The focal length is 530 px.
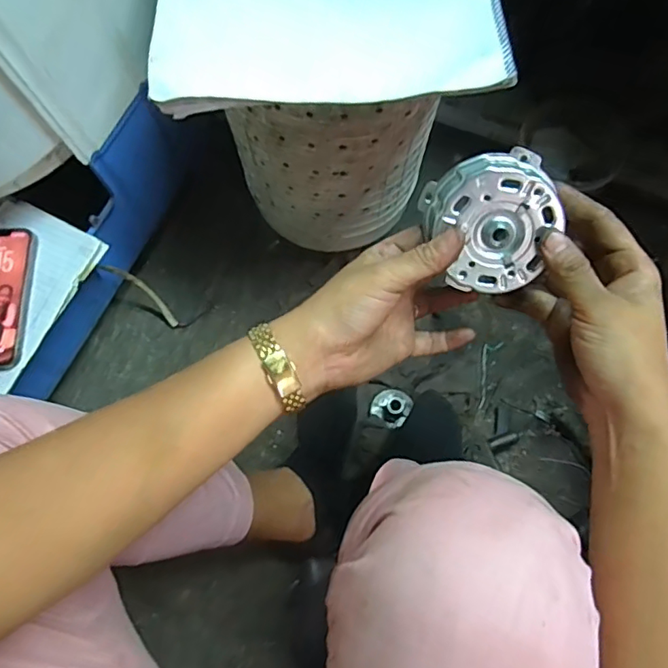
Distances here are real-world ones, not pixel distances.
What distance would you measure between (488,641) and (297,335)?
6.75 inches

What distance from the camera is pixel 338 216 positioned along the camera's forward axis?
2.213 ft

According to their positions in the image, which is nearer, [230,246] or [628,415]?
[628,415]

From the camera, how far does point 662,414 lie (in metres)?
0.275

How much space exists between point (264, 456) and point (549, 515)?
53.6 cm

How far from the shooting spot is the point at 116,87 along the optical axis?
60.0cm

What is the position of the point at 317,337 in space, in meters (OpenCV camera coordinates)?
(-0.009, 0.001, 0.304)

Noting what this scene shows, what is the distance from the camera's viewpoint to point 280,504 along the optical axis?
0.585m

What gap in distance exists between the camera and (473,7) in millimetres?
454

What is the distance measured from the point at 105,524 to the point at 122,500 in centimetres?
1.3

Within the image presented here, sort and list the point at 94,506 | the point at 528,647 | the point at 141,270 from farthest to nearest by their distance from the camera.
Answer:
the point at 141,270 → the point at 94,506 → the point at 528,647

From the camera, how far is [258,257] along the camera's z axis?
0.831 m

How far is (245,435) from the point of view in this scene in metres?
0.305

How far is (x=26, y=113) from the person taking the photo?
1.733ft

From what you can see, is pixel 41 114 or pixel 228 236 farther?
pixel 228 236

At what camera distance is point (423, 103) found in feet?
1.691

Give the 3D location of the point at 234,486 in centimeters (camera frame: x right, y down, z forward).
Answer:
(-9.4, 14.4, 51.4)

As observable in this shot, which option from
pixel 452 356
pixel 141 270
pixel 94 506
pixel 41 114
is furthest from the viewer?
pixel 141 270

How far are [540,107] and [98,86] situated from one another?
604 mm

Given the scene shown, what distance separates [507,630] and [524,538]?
0.036 metres

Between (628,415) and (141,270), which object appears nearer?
(628,415)

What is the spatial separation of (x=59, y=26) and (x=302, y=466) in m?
0.554

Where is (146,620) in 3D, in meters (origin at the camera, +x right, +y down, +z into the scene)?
(-0.230, 0.351, 0.678)
